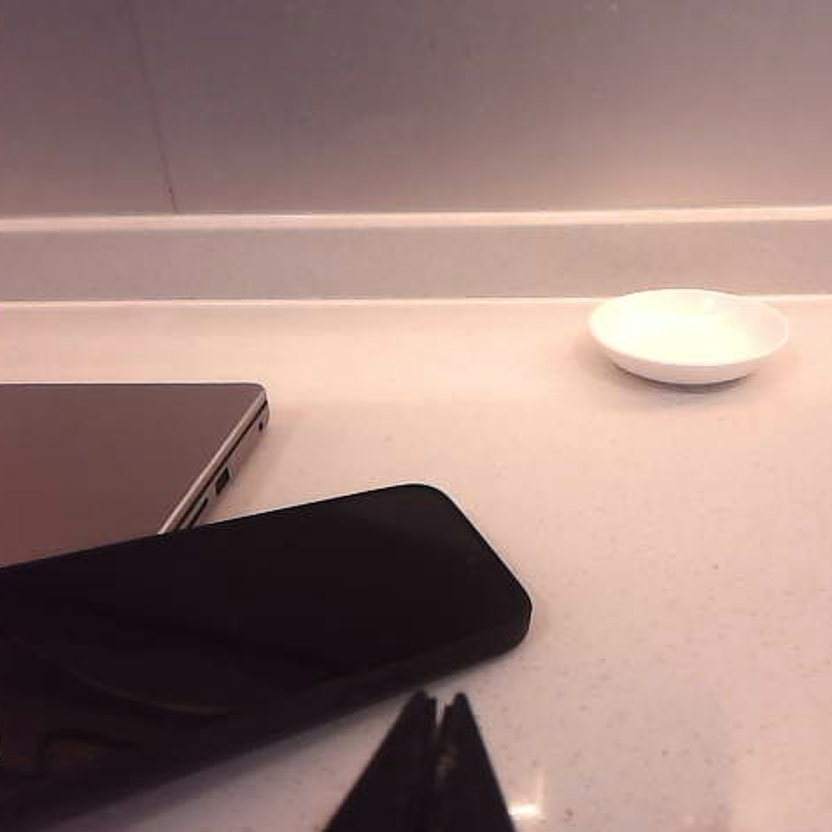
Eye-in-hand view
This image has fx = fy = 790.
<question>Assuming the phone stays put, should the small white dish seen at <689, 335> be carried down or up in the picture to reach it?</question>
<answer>down</answer>
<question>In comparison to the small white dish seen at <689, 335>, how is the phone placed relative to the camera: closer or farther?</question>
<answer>closer</answer>
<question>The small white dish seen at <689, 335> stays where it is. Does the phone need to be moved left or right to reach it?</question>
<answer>right</answer>
